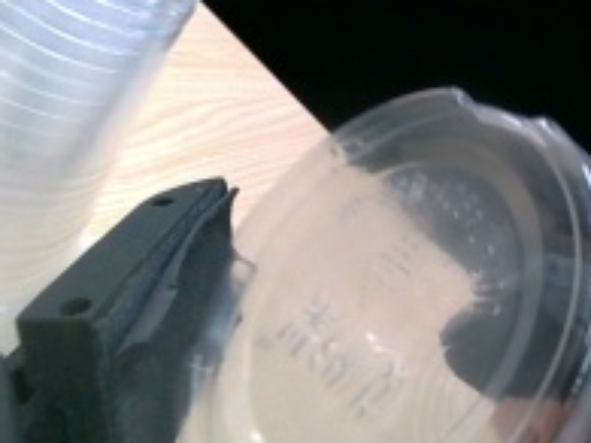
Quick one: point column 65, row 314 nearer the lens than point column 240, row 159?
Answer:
yes
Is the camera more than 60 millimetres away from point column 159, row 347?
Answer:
yes
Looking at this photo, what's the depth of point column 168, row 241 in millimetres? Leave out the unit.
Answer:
86
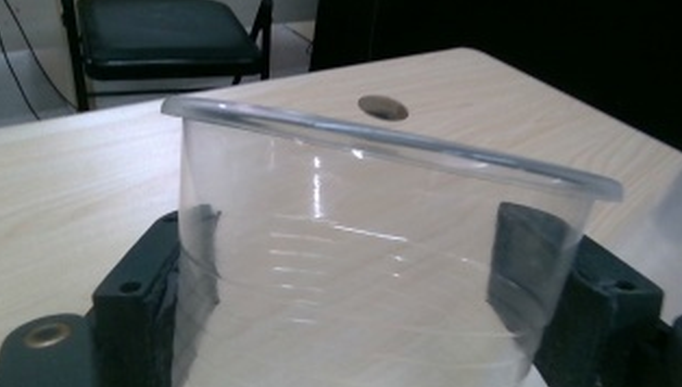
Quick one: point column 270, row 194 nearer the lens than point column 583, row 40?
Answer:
yes
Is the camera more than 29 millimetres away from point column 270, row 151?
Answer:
yes
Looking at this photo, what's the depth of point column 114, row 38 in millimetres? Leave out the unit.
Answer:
993
